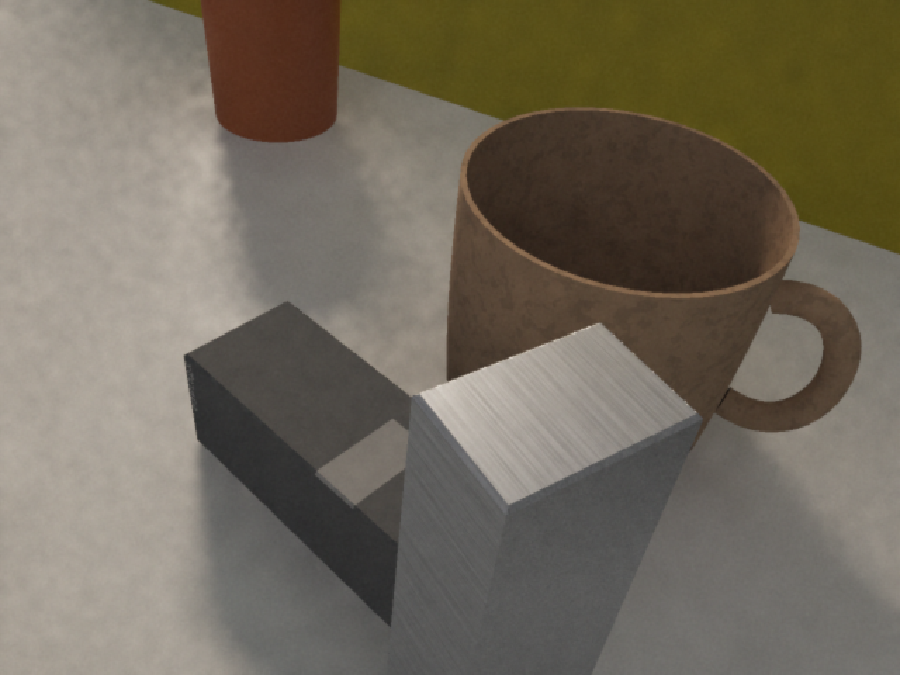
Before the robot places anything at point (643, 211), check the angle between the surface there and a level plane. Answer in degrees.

88 deg

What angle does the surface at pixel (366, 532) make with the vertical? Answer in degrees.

1 deg

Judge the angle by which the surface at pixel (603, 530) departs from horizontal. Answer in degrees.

90 deg

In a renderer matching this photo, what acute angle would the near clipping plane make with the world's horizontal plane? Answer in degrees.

48 deg

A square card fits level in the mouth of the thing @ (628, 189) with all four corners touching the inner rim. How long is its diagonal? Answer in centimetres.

9.6 centimeters

